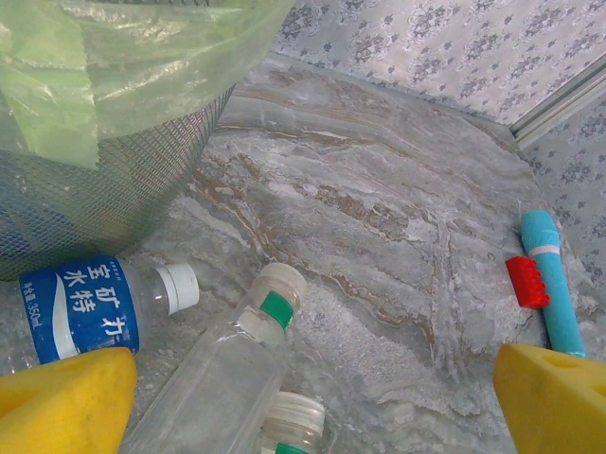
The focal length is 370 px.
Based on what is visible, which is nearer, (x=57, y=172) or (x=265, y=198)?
(x=57, y=172)

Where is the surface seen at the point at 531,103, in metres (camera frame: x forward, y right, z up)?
(0.712, 0.434, 0.241)

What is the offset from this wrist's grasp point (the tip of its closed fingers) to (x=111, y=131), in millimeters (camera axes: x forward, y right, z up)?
(21, -62, 64)

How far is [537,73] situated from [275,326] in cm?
66.4

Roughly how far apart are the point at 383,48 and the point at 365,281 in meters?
0.354

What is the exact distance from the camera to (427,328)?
37.3 centimetres

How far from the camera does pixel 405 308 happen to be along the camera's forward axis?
37.1 cm

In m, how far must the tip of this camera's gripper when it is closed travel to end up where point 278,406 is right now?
0.155

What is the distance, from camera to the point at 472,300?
425 millimetres

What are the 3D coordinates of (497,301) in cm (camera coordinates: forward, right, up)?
(44.7, 23.0, -8.9)

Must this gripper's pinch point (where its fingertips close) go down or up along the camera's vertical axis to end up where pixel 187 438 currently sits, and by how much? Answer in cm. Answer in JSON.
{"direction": "down", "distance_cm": 6.9}

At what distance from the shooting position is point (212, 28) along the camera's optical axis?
0.335ft

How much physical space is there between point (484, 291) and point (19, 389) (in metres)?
0.460

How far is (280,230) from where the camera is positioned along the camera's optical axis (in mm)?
345

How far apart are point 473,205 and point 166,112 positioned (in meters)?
0.491

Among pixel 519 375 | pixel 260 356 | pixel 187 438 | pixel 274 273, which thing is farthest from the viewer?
pixel 274 273

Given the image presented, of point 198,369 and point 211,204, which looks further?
point 211,204

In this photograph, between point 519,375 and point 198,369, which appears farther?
point 198,369

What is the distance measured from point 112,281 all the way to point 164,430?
8.0 centimetres

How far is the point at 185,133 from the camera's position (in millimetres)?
175

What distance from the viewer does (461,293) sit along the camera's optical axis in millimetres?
422

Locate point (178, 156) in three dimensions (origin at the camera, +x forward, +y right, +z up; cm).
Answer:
(19.3, -6.7, 3.7)

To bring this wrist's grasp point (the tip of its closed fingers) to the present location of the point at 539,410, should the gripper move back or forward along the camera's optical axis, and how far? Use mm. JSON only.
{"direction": "back", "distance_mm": 17}

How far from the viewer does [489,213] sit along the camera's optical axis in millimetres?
531

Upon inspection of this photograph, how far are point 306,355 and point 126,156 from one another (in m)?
0.210

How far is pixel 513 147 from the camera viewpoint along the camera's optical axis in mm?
683

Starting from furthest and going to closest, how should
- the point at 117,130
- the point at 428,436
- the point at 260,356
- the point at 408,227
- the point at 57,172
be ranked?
the point at 408,227 → the point at 428,436 → the point at 260,356 → the point at 57,172 → the point at 117,130
